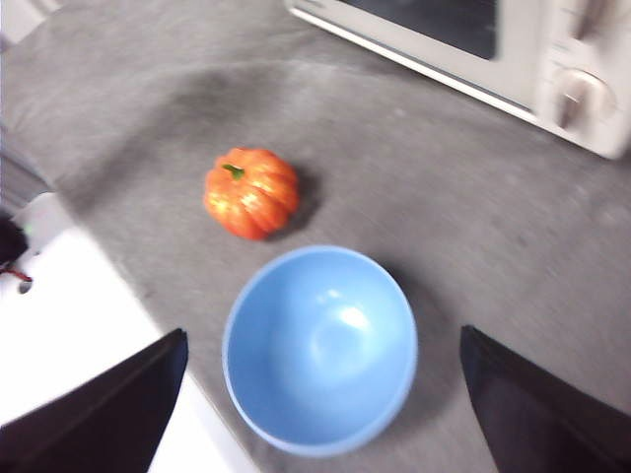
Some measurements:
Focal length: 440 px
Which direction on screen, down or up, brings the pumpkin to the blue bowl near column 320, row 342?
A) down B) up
A
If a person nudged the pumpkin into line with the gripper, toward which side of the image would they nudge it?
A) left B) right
B
